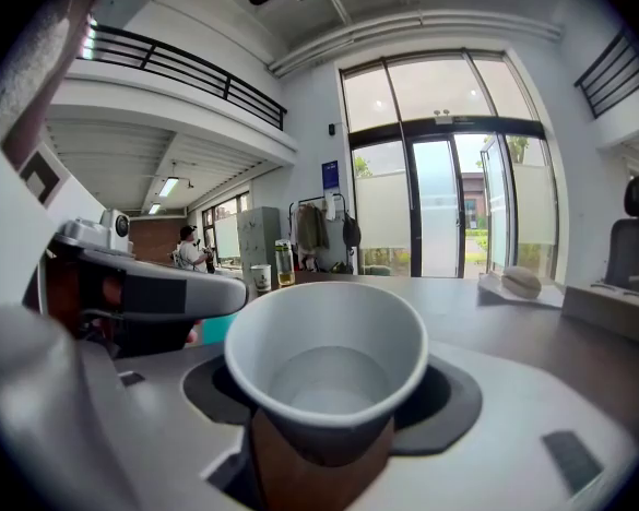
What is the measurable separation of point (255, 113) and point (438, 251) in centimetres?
403.0

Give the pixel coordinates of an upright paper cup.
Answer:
(327, 355)

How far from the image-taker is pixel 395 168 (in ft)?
7.722

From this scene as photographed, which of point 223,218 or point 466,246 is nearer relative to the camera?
point 466,246

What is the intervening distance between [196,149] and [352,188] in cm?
282.9

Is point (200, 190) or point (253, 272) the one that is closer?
point (253, 272)

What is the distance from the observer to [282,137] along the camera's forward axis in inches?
99.07

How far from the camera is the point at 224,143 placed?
6.367 ft

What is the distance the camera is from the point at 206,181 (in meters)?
3.764

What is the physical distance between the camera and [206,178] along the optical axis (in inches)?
140.58

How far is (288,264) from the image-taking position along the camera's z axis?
0.644 metres

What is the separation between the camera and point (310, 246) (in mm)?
2541

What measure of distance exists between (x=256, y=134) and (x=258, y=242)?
6.363 ft

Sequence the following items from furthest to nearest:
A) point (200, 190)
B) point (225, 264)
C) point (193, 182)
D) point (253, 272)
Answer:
point (225, 264)
point (200, 190)
point (193, 182)
point (253, 272)

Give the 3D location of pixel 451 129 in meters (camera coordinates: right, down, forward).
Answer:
(2.004, -1.951, 1.702)

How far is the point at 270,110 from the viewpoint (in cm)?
264.4

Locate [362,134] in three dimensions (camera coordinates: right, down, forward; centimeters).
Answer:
(73.1, -213.2, 246.0)

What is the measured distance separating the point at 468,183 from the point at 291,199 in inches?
122.60
